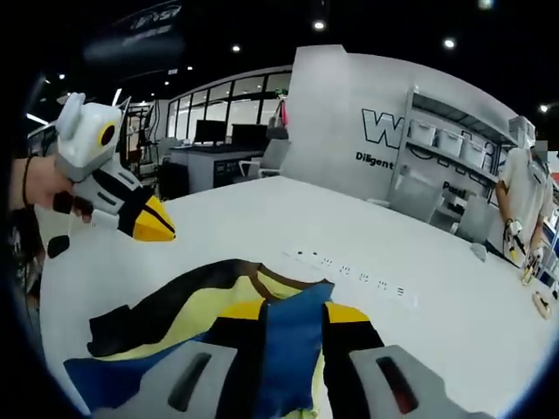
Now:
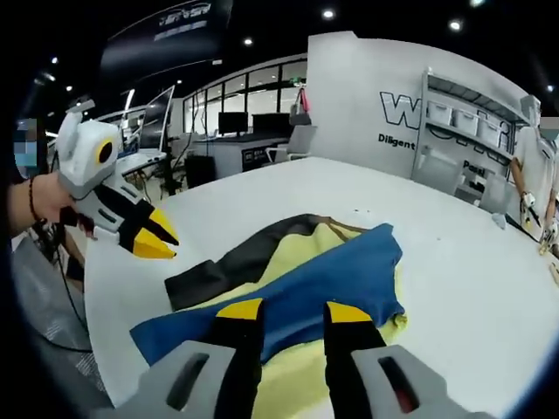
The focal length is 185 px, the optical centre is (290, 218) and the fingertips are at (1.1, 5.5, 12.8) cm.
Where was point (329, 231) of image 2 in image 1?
[249, 288]
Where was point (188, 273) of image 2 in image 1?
[107, 316]
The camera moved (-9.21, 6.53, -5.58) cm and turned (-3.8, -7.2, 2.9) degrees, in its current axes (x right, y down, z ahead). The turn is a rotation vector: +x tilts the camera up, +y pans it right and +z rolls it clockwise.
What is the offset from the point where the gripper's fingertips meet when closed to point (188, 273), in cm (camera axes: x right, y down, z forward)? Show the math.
Match in image 1: (107, 316)
Lens distortion: too large to triangulate
Depth by eye ≈ 23.2 cm
Right of the camera ≈ -14.9 cm
Down from the camera ≈ 8.0 cm
Offset = (right, down, depth) - fingertips = (-14.9, 8.0, 23.2) - (1.1, 5.5, 12.8) = (-16.0, 2.5, 10.4) cm
Between the fingers? no
